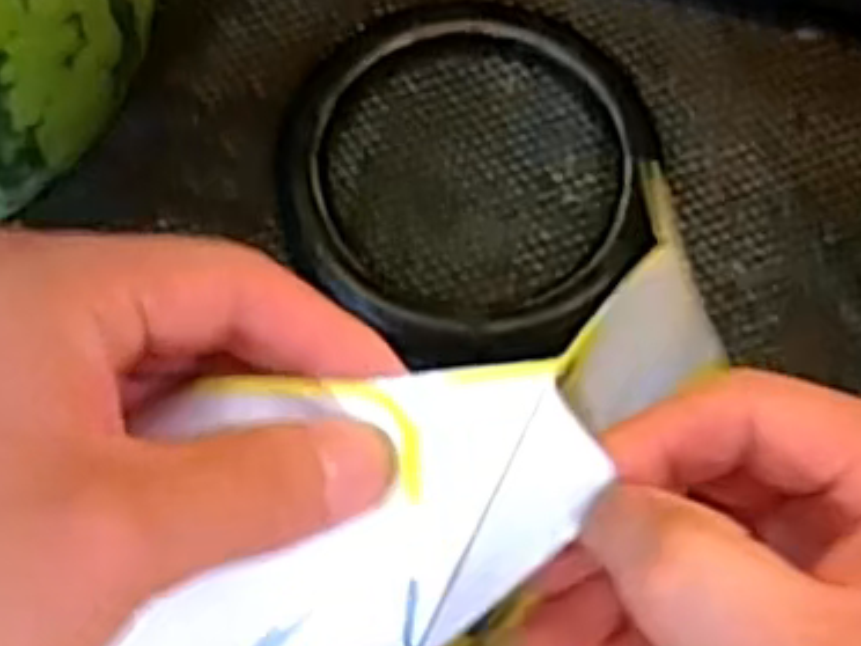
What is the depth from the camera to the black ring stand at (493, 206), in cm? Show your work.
Edge pixels: (275, 154), (662, 154)
Physical size across the line of sight ≈ 15.4 cm
Apparent size = 662 − 275 = 387 px
Focal length ≈ 1360 px
Distance from the camera = focal length × physical size / apparent size = 1360 × 15.4 / 387 = 54.1 cm
